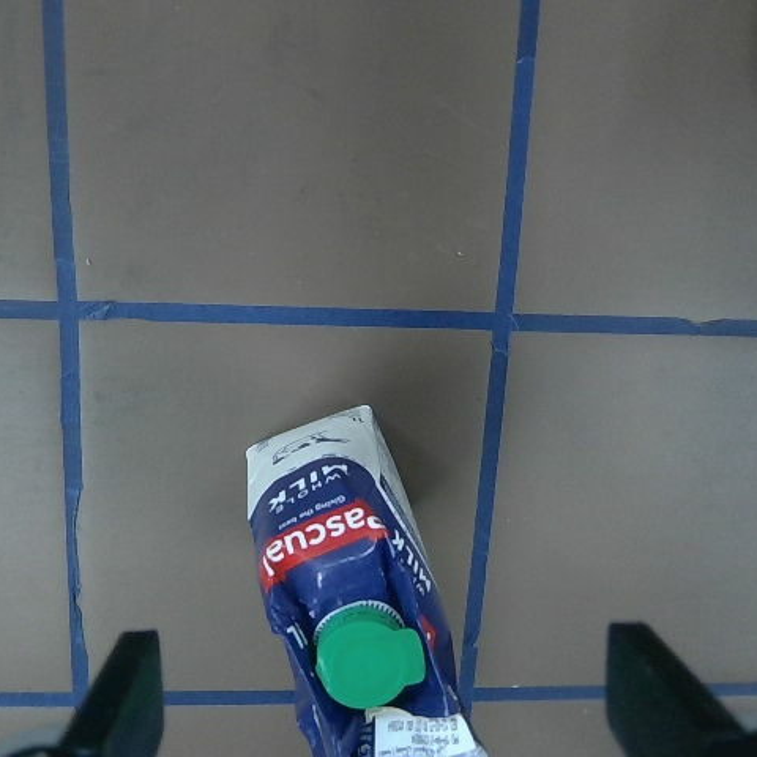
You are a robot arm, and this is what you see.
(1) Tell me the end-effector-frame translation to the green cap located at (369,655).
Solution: 0.2 centimetres to the right, 3.8 centimetres down and 7.3 centimetres forward
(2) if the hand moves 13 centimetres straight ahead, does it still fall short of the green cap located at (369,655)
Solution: No
